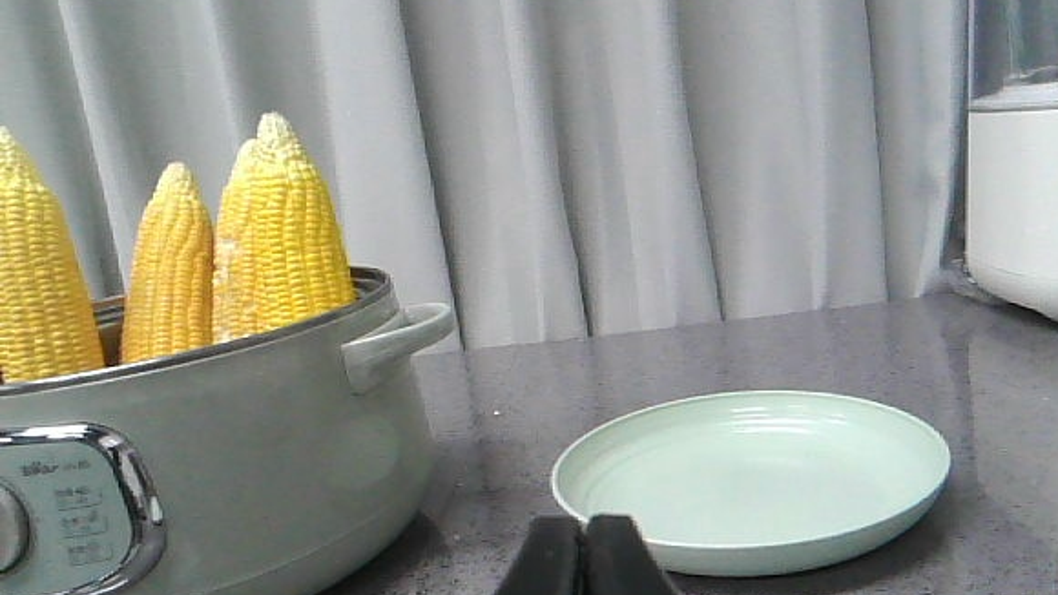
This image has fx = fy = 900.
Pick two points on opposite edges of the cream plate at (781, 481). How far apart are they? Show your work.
Real size ≈ 18.8 cm
Edge pixels: (556, 495), (947, 472)
Size in the image = √((947 - 556)² + (495 - 472)²) = 392 px
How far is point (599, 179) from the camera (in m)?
0.850
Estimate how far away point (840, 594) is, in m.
0.386
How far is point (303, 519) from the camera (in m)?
0.398
